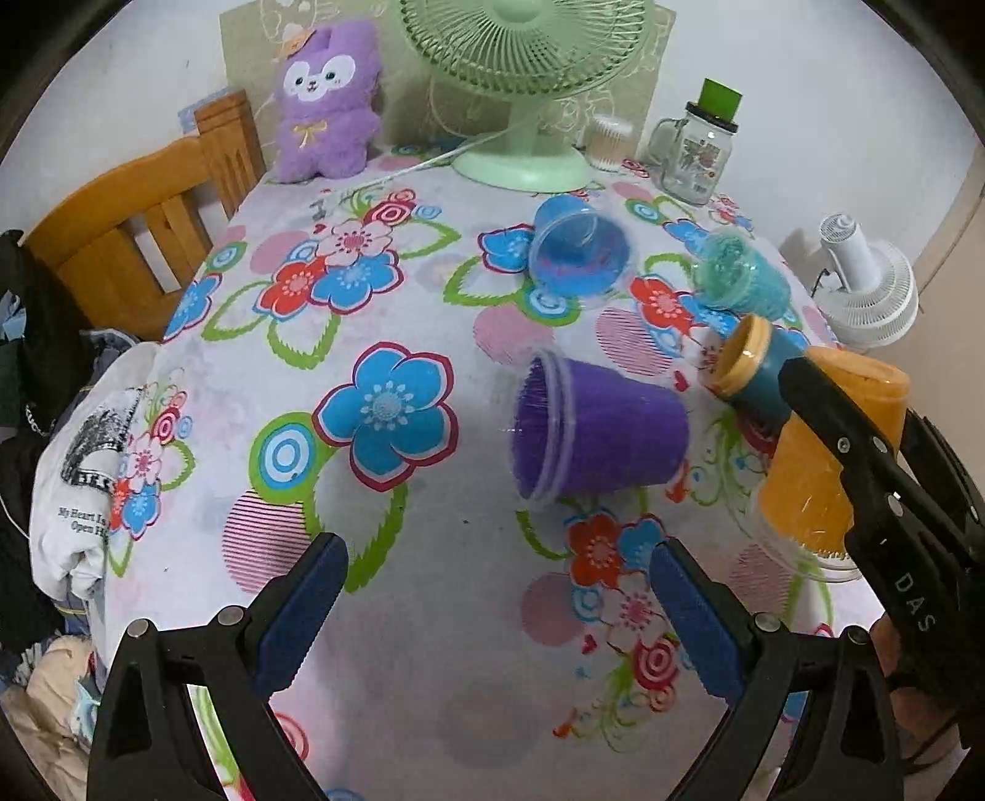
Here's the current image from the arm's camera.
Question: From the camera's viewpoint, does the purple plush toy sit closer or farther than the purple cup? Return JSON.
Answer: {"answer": "farther"}

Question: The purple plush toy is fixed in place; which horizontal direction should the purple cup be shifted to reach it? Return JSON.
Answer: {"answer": "left"}

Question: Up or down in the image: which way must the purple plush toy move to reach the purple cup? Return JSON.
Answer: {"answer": "down"}

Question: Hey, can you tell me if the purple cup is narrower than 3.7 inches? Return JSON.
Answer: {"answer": true}

